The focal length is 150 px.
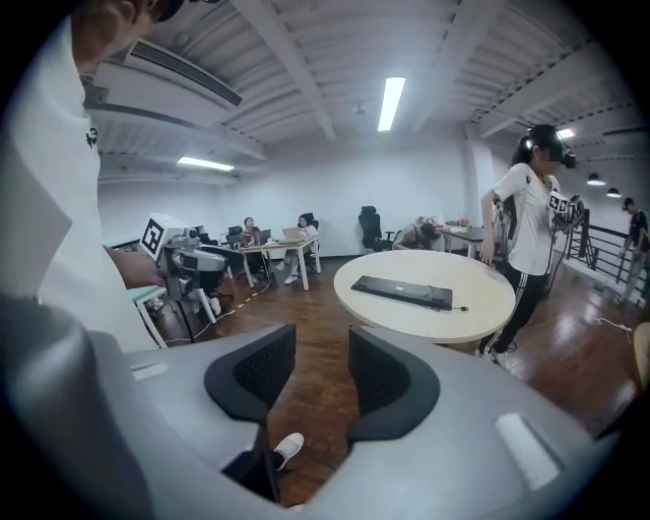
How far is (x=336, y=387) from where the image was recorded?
817 mm

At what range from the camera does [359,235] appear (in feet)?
10.387

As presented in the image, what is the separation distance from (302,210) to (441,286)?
9.900ft

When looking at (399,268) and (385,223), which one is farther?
(385,223)

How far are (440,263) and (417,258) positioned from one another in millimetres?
165

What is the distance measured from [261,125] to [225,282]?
2.942 meters

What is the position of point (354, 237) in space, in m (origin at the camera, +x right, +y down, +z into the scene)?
(0.619, -0.397, 3.192)

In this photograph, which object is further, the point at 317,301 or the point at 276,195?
the point at 276,195

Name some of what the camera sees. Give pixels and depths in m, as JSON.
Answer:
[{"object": "keyboard", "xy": [401, 291], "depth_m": 0.584}]

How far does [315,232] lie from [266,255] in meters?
1.072

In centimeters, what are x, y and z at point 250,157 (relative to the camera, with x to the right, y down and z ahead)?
(-174.2, -226.8, 298.7)

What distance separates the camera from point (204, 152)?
195.4cm

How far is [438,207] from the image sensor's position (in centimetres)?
270.5

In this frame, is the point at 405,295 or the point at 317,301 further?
the point at 317,301

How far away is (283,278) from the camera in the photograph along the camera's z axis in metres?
2.658

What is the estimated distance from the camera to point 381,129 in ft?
6.041

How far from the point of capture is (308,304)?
1839 millimetres

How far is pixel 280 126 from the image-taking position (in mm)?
2174
